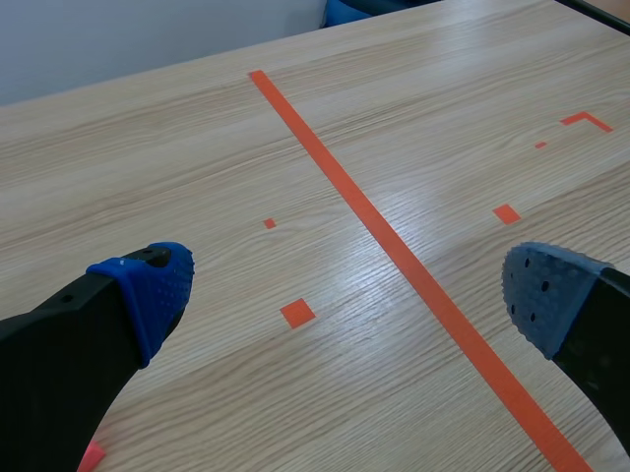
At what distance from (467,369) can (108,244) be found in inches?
11.83

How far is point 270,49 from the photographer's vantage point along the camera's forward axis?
1.709 ft

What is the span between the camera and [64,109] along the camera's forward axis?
431 millimetres

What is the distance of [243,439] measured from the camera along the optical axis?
24.2cm

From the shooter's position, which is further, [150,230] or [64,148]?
[64,148]

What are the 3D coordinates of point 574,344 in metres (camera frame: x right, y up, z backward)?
(0.054, -0.021, -0.081)

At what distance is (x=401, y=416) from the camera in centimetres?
25.2

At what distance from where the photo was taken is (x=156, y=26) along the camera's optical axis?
3.353 ft

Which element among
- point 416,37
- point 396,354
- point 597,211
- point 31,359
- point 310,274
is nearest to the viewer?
point 31,359

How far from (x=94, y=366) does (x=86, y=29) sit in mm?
1071

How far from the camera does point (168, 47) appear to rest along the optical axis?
1.073 meters

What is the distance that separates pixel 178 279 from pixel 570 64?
621mm

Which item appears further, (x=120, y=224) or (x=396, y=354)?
(x=120, y=224)

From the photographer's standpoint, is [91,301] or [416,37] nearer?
[91,301]

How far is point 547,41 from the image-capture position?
557 mm

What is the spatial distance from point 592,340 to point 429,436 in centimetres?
19.7

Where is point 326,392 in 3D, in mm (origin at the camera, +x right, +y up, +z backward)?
(5, -100, -259)

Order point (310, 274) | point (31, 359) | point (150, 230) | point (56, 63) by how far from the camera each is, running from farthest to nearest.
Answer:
point (56, 63) → point (150, 230) → point (310, 274) → point (31, 359)

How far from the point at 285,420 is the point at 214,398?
0.050 m

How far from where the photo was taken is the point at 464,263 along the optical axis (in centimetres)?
32.5

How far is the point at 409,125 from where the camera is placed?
0.432 m

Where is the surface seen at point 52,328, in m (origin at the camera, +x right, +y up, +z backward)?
(-0.046, -0.015, -0.066)

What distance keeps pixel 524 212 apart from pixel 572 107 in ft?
0.676
